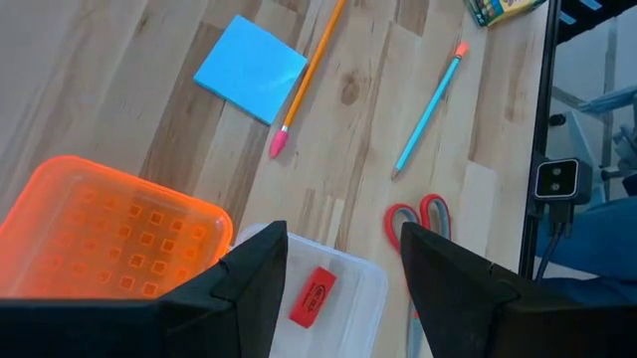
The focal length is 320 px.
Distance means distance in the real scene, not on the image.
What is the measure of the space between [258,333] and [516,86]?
46.0 cm

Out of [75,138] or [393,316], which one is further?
[393,316]

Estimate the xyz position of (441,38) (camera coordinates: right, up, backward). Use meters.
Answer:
(0.144, 0.172, -0.382)

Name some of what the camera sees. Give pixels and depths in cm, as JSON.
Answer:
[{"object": "red eraser", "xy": [311, 296], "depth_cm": 27.9}]

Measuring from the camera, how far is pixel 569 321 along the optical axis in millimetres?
45

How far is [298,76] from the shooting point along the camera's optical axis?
310 millimetres

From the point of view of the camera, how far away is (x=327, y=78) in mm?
326

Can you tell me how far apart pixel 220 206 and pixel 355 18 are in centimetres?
24.4

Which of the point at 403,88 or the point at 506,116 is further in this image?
the point at 506,116

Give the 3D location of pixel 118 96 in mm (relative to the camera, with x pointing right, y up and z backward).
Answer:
(-165, 70, -262)

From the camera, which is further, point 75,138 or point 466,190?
point 466,190

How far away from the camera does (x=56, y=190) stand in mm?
229

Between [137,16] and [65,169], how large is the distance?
0.14 metres

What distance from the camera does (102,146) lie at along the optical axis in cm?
25.4

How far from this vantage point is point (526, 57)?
1.396 feet

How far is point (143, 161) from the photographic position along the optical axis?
0.26m

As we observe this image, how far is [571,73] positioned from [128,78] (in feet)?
7.41

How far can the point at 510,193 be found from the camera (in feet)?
1.26
